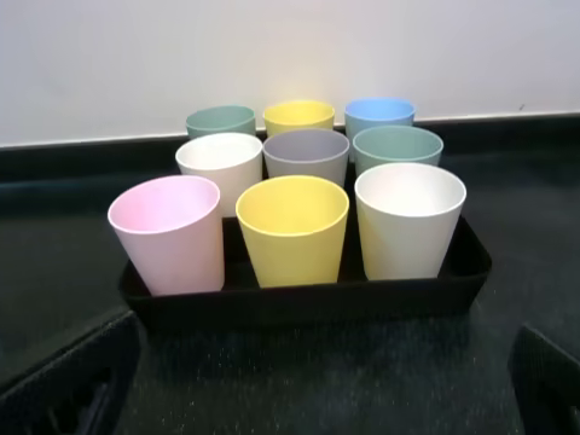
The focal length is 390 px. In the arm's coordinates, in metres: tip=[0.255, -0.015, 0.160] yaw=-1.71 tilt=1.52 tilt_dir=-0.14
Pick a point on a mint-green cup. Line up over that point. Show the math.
Mint-green cup: at (398, 148)
Where the gripper would land: below the picture
Error right in the picture ≈ 0.066 m
Error up in the picture ≈ 0.286 m
Picture right, in the arm's axes = (cos(yaw), sin(yaw)) = (cos(-1.71), sin(-1.71)) = (-0.139, -0.990)
Picture up, in the arm's axes = (-sin(yaw), cos(yaw)) = (0.990, -0.139)
Move = error right * picture right + error up * picture up = 0.066 * (-0.139, -0.990) + 0.286 * (0.990, -0.139) = (0.274, -0.105) m
New position = tip + move = (0.255, -0.015) + (0.274, -0.105) = (0.529, -0.120) m
Distance to move = sqrt(0.274^2 + (-0.105)^2) = 0.293 m
Lined up before the move (within 0.02 m)? 0.293 >= 0.02, so no
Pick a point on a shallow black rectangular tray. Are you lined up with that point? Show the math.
Shallow black rectangular tray: at (313, 305)
Where the gripper would land: below the picture
Error right in the picture ≈ -0.007 m
Error up in the picture ≈ 0.139 m
Picture right, in the arm's axes = (cos(yaw), sin(yaw)) = (cos(-1.71), sin(-1.71)) = (-0.139, -0.990)
Picture up, in the arm's axes = (-sin(yaw), cos(yaw)) = (0.990, -0.139)
Move = error right * picture right + error up * picture up = -0.007 * (-0.139, -0.990) + 0.139 * (0.990, -0.139) = (0.139, -0.012) m
New position = tip + move = (0.255, -0.015) + (0.139, -0.012) = (0.394, -0.027) m
Distance to move = sqrt(0.139^2 + (-0.012)^2) = 0.140 m
Lined up (within 0.02 m)? 0.140 >= 0.02, so no
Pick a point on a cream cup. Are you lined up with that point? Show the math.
Cream cup: at (410, 220)
Where the gripper would land: below the picture
Error right in the picture ≈ 0.054 m
Error up in the picture ≈ 0.150 m
Picture right, in the arm's axes = (cos(yaw), sin(yaw)) = (cos(-1.71), sin(-1.71)) = (-0.139, -0.990)
Picture up, in the arm's axes = (-sin(yaw), cos(yaw)) = (0.990, -0.139)
Move = error right * picture right + error up * picture up = 0.054 * (-0.139, -0.990) + 0.150 * (0.990, -0.139) = (0.141, -0.074) m
New position = tip + move = (0.255, -0.015) + (0.141, -0.074) = (0.396, -0.089) m
Distance to move = sqrt(0.141^2 + (-0.074)^2) = 0.159 m
Lined up (within 0.02 m)? 0.159 >= 0.02, so no
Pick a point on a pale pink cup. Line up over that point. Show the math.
Pale pink cup: at (166, 232)
Where the gripper would land: below the picture
Error right in the picture ≈ -0.098 m
Error up in the picture ≈ 0.136 m
Picture right, in the arm's axes = (cos(yaw), sin(yaw)) = (cos(-1.71), sin(-1.71)) = (-0.139, -0.990)
Picture up, in the arm's axes = (-sin(yaw), cos(yaw)) = (0.990, -0.139)
Move = error right * picture right + error up * picture up = -0.098 * (-0.139, -0.990) + 0.136 * (0.990, -0.139) = (0.148, 0.078) m
New position = tip + move = (0.255, -0.015) + (0.148, 0.078) = (0.403, 0.063) m
Distance to move = sqrt(0.148^2 + 0.078^2) = 0.167 m
Lined up before the move (within 0.02 m)? 0.167 >= 0.02, so no
